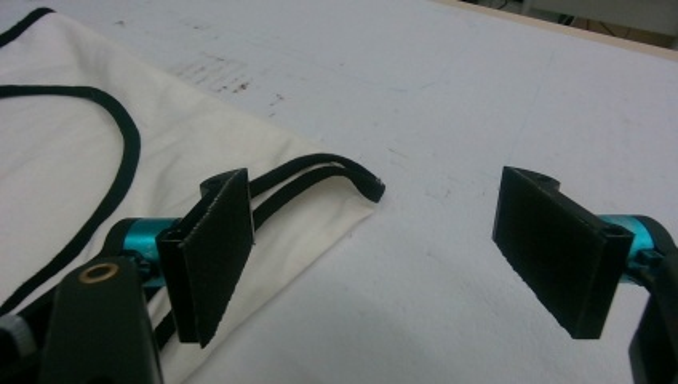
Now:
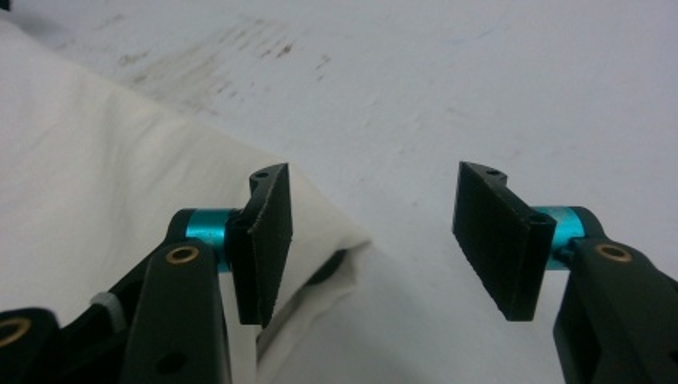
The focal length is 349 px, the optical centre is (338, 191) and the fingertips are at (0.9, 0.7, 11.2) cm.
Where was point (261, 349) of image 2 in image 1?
[194, 370]
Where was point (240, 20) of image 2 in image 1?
[201, 56]
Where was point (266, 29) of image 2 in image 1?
[225, 67]
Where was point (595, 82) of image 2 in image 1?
[520, 132]
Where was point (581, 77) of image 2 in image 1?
[508, 127]
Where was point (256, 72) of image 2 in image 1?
[211, 104]
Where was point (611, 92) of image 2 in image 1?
[533, 141]
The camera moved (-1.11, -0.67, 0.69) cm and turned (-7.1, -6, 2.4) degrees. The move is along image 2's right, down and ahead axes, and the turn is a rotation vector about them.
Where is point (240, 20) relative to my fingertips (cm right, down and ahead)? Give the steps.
Match in image 1: (201, 56)
Lens distortion: small, but the point shifts too little to triangulate reliably
Depth by eye ≈ 28.0 cm
Right of the camera ≈ -7.9 cm
Down from the camera ≈ -13.9 cm
From the fingertips = (right, down, depth) - fingertips = (-7.9, -13.9, 28.0) - (0.9, 0.7, 11.2) = (-8.8, -14.6, 16.8) cm
Between the fingers? no
